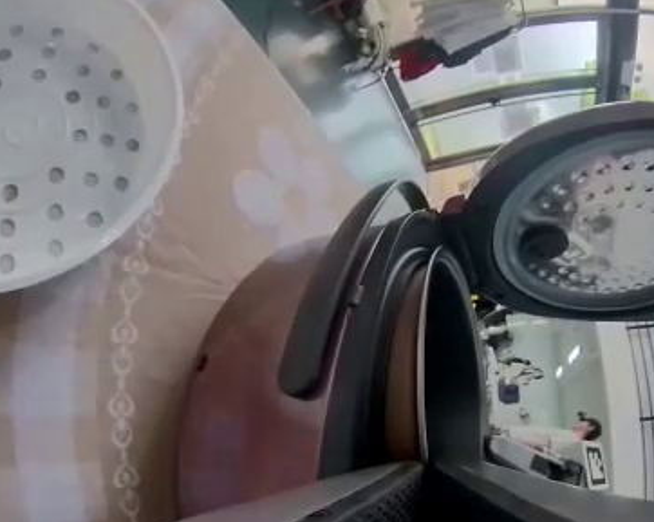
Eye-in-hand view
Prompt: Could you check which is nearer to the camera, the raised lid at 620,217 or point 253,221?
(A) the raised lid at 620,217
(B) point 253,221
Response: A

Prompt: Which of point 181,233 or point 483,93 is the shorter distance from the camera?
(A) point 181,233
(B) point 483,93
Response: A

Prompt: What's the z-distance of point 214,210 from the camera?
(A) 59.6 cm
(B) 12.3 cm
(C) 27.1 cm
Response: C

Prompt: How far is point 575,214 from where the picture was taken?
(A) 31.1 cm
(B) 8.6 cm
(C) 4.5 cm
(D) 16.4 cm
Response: D

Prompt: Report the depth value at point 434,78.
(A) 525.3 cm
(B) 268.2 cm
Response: B

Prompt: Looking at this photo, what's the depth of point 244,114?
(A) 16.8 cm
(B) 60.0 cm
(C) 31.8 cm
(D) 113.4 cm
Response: C

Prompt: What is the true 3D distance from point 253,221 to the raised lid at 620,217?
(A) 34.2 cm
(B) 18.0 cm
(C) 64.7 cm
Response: A

